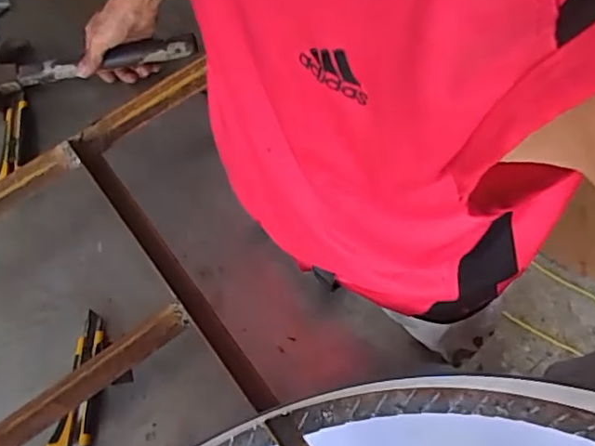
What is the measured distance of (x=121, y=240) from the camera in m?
0.683

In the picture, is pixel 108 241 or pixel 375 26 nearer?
pixel 375 26

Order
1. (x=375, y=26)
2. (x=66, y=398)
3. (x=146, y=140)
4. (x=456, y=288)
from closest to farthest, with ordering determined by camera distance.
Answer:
(x=375, y=26) < (x=456, y=288) < (x=66, y=398) < (x=146, y=140)

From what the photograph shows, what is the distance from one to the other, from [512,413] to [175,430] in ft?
1.115

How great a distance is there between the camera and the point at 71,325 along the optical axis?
0.624 metres

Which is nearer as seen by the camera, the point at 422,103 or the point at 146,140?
the point at 422,103

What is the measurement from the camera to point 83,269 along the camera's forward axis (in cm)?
64.7

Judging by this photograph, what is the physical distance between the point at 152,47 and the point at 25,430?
476 millimetres

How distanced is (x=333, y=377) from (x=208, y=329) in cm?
16.3

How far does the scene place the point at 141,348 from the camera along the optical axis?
0.548 m

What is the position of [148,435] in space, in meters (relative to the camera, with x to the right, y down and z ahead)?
(-0.161, 0.228, 0.592)

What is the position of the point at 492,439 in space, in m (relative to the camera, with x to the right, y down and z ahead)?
(0.201, 0.225, 0.606)

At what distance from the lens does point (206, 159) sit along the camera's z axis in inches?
30.23

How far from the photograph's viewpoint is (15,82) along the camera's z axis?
73.3 centimetres

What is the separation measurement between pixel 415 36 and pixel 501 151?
0.048 meters

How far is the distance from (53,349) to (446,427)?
1.437 feet

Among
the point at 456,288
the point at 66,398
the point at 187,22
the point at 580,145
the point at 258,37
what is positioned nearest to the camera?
the point at 580,145

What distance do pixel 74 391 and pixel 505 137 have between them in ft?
1.608

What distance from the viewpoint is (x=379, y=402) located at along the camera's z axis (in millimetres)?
542

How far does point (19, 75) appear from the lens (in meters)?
0.723

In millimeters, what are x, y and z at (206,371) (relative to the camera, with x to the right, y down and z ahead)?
(-102, 166, 625)

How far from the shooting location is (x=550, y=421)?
21.50 inches

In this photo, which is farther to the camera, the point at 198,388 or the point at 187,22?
the point at 187,22
